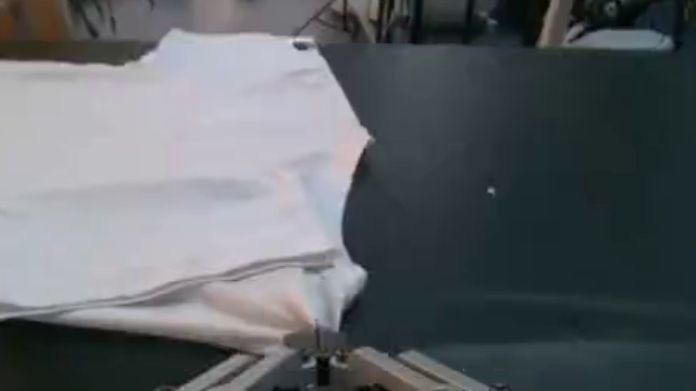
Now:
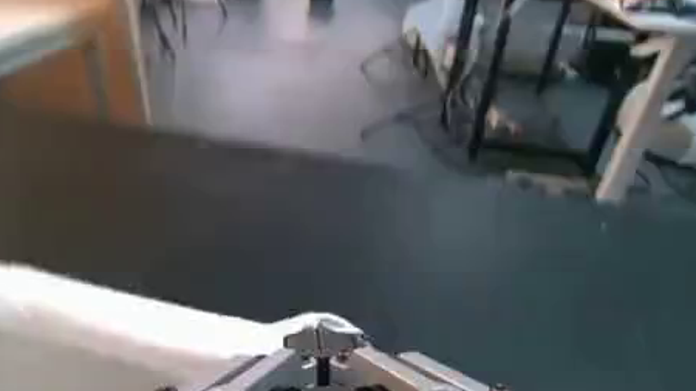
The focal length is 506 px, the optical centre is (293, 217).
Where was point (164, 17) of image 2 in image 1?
[90, 11]
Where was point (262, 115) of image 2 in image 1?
hidden
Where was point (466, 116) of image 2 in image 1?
hidden
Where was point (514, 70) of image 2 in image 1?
[439, 22]
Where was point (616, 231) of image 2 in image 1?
[509, 60]
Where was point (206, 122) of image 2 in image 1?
hidden
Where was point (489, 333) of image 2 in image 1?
[403, 125]
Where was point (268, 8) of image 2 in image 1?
out of view
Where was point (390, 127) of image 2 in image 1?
hidden
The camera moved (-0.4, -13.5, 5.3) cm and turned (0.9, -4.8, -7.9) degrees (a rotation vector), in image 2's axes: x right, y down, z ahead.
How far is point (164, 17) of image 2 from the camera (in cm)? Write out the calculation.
Match in image 1: (90, 11)
Lens distortion: small
With the camera's turn undone = (90, 11) rotated by (-0.9, 4.8, 7.9) degrees = (167, 3)
Shift in y = 3 − 17 = -14 px
Pixels from centre = 3 − 217 = -214 px
Depth = (focal length × move down − pixels from centre × move ahead) ÷ shift = (506 × (-13.5) − (-214) × 5.3) ÷ (-14) = (-6831 − (-1134.2)) ÷ (-14) = -5696.8 ÷ (-14) = 406.9 cm
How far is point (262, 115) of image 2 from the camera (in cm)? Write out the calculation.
Match in image 1: hidden, so can't triangulate
Estimated depth ≈ 268.7 cm
